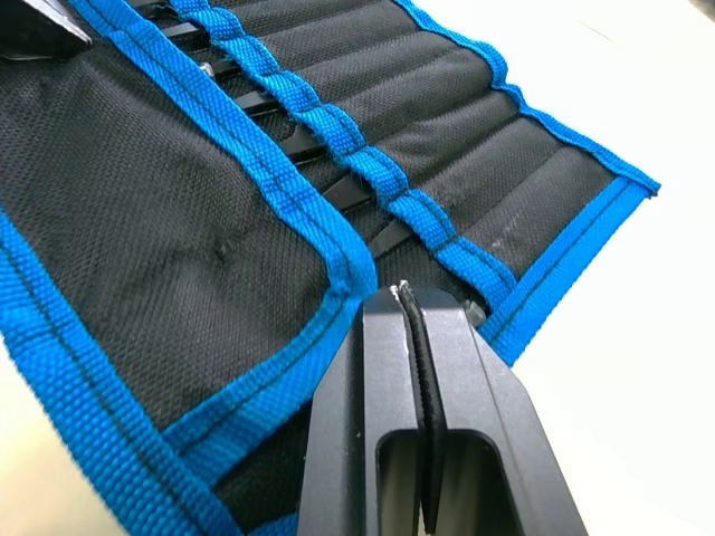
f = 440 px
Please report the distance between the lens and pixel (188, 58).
0.128 m

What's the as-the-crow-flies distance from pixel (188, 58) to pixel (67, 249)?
0.068 m

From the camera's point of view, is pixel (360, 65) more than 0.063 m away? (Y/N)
Y

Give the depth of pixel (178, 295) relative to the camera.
0.093 m

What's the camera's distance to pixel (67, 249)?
0.093 m

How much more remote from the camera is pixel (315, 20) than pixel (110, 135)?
0.042 m

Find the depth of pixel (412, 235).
0.116 m

